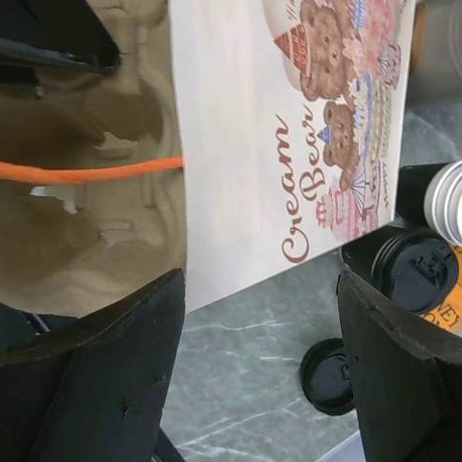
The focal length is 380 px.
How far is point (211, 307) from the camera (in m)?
0.424
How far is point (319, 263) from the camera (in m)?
0.456
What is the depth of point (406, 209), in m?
0.412
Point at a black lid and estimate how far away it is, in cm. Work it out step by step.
Position in the image: (325, 374)
Edge pixels: (318, 343), (333, 415)
Size in the image = √((333 − 318)² + (415 − 343)²) = 74 px
Physical size ≈ 8.9 cm
Distance = focal length × physical size / size in the image = 380 × 8.9 / 74 = 45.7 cm
